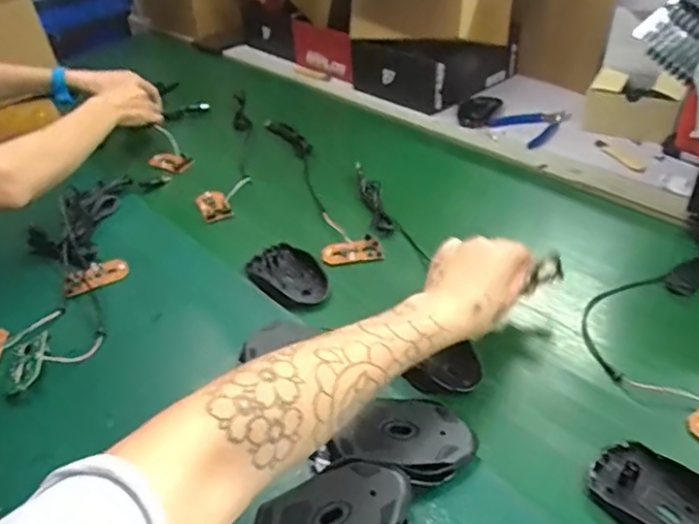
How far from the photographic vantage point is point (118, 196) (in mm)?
825

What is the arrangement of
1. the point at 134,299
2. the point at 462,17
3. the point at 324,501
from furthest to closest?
1. the point at 462,17
2. the point at 134,299
3. the point at 324,501

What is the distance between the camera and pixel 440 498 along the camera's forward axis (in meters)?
0.439

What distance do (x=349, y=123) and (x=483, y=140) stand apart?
0.852ft

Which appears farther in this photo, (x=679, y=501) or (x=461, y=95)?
(x=461, y=95)

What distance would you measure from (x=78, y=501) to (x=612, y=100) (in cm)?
84.2

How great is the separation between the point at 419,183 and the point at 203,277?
50.0cm

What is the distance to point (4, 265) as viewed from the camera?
80.4 cm

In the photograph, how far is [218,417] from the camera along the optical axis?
0.314m

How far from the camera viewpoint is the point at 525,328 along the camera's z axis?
60.3 cm

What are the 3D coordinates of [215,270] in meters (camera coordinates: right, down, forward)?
(-0.154, 0.009, 0.674)

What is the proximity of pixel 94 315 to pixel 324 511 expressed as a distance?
0.356 meters

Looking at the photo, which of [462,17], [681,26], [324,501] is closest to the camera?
[324,501]

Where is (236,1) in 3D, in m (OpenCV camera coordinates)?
(-0.266, -0.612, 1.384)

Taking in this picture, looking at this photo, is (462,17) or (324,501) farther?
(462,17)

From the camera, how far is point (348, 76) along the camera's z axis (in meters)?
1.108

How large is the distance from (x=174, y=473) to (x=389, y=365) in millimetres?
164

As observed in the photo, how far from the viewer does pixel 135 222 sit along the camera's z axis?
2.445ft

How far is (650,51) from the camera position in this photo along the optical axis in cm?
55.6

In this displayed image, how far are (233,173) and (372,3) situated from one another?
0.367 metres

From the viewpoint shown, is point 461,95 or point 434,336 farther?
point 461,95

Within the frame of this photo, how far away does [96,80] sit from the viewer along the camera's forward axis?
1.018 metres

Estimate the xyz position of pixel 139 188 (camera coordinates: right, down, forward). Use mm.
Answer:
(-304, -106, 852)
